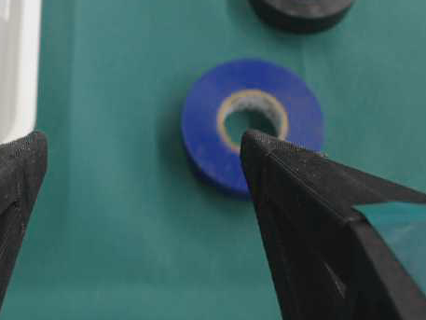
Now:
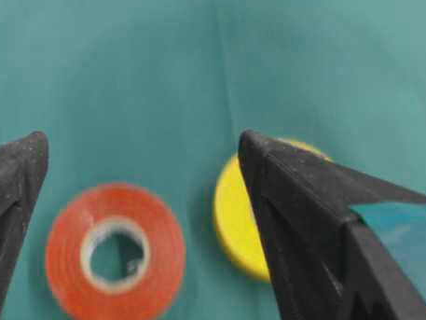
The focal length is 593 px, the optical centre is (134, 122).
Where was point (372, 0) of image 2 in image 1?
out of view
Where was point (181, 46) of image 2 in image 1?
out of view
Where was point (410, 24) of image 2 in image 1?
out of view
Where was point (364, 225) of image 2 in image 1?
on the gripper
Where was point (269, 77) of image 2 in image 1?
out of view
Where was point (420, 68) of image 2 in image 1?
out of view
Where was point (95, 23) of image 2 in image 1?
out of view
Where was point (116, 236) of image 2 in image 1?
out of view
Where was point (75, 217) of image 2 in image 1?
out of view
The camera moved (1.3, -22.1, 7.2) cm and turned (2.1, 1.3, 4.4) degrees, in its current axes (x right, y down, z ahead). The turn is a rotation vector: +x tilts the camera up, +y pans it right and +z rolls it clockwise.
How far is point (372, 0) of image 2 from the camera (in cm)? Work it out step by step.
Same point in image 1: out of view, so can't triangulate
Depth ≈ 39.6 cm
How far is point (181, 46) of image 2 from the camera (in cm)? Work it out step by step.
Same point in image 1: out of view, so can't triangulate
Depth ≈ 38.6 cm
